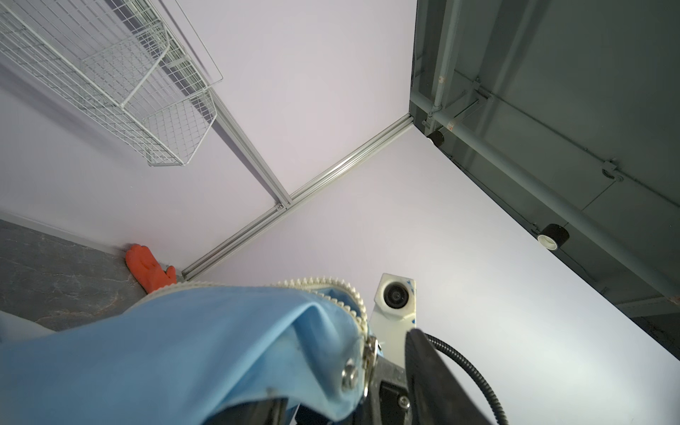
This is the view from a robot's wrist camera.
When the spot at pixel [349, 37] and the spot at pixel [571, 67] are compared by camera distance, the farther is the spot at pixel [571, 67].
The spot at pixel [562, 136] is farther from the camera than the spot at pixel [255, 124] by 1.777 meters.
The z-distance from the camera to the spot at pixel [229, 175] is 0.644 meters.
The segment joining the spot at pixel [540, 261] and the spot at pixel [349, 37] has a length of 0.767 meters.
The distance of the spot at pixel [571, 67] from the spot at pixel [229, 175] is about 2.842 meters.
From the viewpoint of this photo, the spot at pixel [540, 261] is 0.685 meters away.
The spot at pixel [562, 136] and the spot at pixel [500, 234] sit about 2.441 meters from each other.
